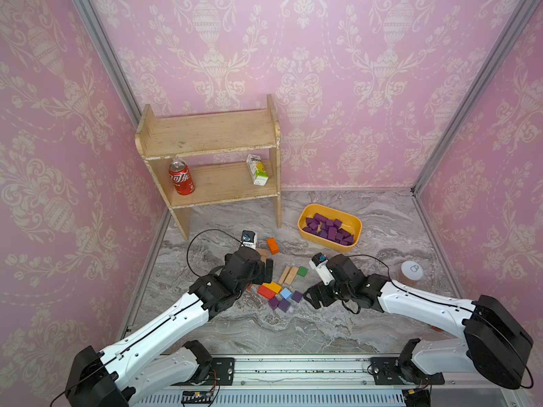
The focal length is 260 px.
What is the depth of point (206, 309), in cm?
51.3
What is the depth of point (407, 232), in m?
1.079
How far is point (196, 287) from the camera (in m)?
0.541
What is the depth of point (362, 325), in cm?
84.0
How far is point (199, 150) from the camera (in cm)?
73.8
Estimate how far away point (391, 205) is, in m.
1.175
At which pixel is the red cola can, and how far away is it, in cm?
(179, 174), 83.9 cm
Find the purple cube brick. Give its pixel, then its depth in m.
(284, 305), 0.862 m
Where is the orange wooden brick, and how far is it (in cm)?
(274, 249), 99.9 cm
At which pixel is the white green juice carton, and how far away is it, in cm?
(259, 176), 90.6 cm
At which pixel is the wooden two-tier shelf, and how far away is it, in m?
(202, 159), 1.133 m
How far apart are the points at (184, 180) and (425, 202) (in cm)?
107.2
